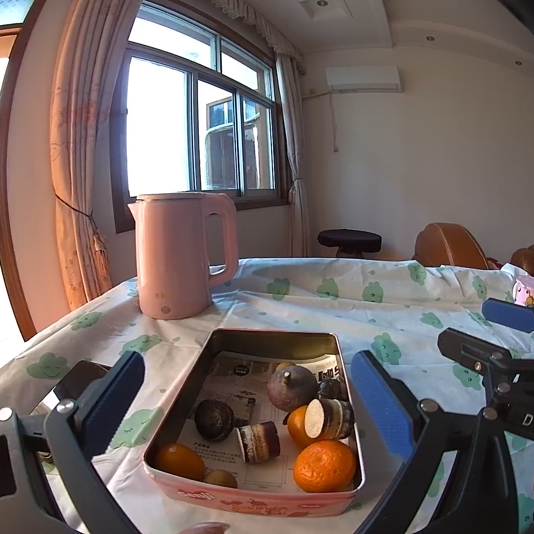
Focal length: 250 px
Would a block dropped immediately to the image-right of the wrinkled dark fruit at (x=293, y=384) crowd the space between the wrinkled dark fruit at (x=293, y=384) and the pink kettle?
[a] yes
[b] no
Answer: [b] no
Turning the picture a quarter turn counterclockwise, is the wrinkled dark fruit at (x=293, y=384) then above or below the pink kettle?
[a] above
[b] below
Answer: [a] above
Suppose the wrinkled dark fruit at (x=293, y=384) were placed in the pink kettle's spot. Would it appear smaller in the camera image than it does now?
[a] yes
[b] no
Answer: [a] yes
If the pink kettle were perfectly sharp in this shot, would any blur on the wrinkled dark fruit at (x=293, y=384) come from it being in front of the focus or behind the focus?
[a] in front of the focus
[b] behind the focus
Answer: [a] in front of the focus
